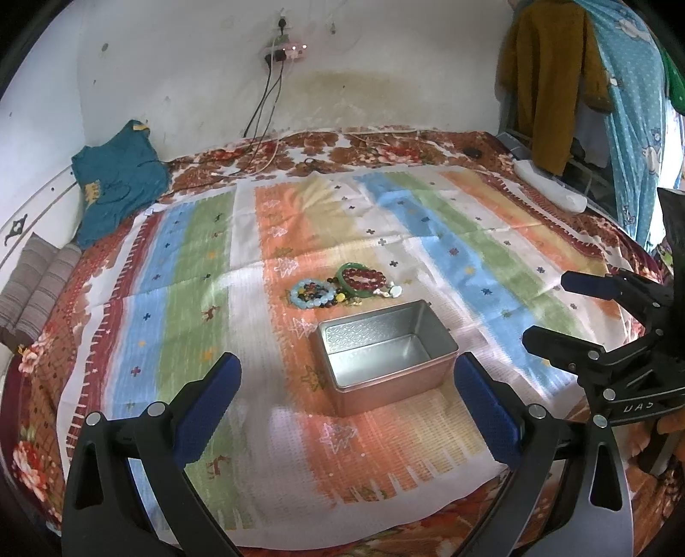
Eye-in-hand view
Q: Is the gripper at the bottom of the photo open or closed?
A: It is open.
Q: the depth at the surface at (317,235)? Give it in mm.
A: 540 mm.
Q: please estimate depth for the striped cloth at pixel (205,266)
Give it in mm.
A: 457 mm.
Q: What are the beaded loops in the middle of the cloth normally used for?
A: Wearing as jewellery
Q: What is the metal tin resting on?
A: The metal tin is resting on the colourful striped cloth.
